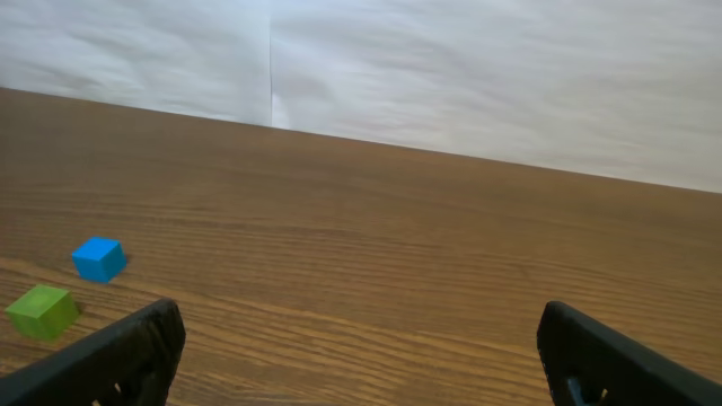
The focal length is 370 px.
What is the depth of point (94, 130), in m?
0.57
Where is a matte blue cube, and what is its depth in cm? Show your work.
Position in the image: (98, 257)
Opposite edges: (85, 242), (114, 275)
Span in the image = sqrt((114 - 85)**2 + (275 - 242)**2) = 44 px
Physical span ~ 3.8 cm
Distance from the camera = focal length * physical span / span in the image = 370 * 3.8 / 44 = 32.0 cm
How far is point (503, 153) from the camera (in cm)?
61.5
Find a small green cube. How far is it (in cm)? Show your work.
Position in the image: (43, 311)
Opposite edges: (28, 292), (60, 333)
Span in the image = sqrt((60 - 28)**2 + (333 - 292)**2) = 52 px
Physical span ~ 3.8 cm
Distance from the camera = focal length * physical span / span in the image = 370 * 3.8 / 52 = 27.0 cm
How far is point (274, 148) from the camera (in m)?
0.58
